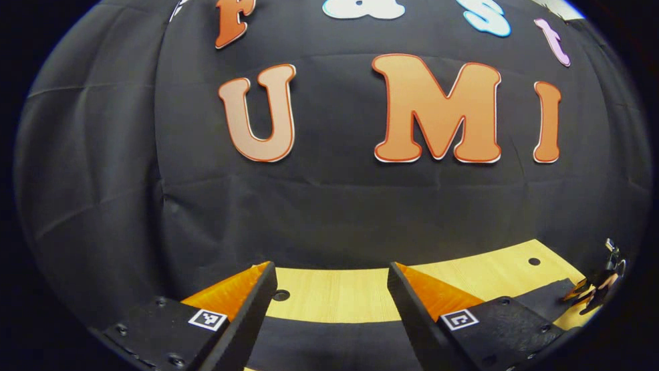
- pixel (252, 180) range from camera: 63.0 cm.
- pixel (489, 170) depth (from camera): 43.4 cm.
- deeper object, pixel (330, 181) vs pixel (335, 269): Pixel (335, 269).
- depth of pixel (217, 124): 55.9 cm.
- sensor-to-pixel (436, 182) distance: 50.2 cm.
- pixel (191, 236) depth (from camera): 68.2 cm.
